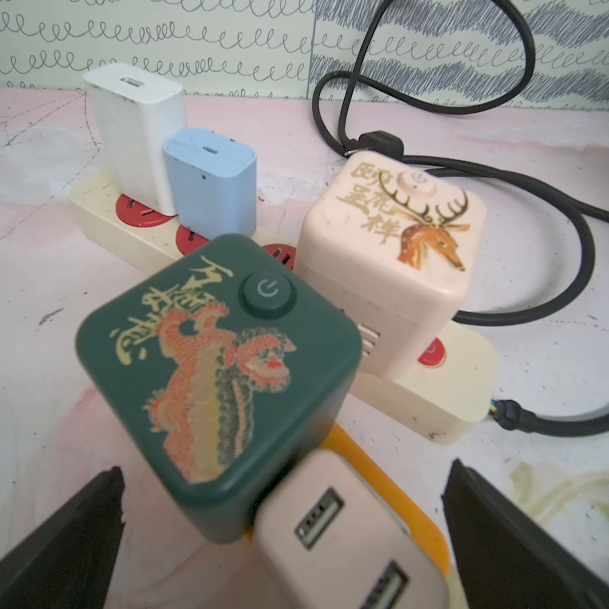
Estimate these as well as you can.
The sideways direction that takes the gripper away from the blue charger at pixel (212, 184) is right.
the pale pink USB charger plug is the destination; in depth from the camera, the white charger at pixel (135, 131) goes closer
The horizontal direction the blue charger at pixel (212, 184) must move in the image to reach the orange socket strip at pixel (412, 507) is right.
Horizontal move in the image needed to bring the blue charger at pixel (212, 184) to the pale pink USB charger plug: right.
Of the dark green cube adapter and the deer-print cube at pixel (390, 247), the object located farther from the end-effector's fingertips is the deer-print cube.
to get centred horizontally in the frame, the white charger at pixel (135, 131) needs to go right.
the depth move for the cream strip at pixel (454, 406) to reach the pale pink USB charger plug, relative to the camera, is closer
